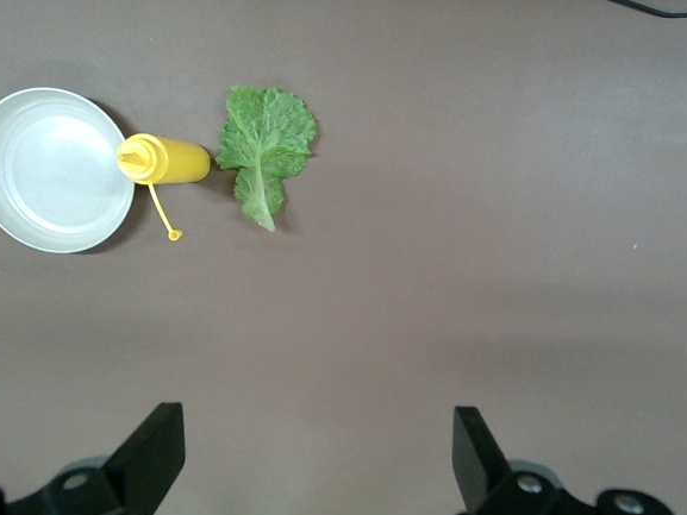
Tell me how far into the scene the yellow squeeze bottle located at x=164, y=158 sits, measured from the camera. (in inches)
=> Around 17.4 in.
how far is it the beige-white plate located at x=49, y=170 to the yellow squeeze bottle located at x=164, y=158
(in inches)
=> Around 9.5 in.
how far away is the beige-white plate located at x=49, y=170 from the camera in this shot
(in inches)
=> Around 22.8 in.
How far back from the lens is the green lettuce leaf located at x=264, y=140? (in inches)
=> Around 21.6 in.
Compute the depth of pixel x=503, y=100 in camera coordinates. (in inches)
=> Around 21.5 in.
Depth to pixel x=114, y=51, please. (in inches)
=> Around 21.8 in.
From the camera, how far is pixel x=163, y=275? (in inches)
=> Around 23.8 in.
What's the depth of pixel x=42, y=340 in this frame? (in inches)
=> Around 24.8 in.
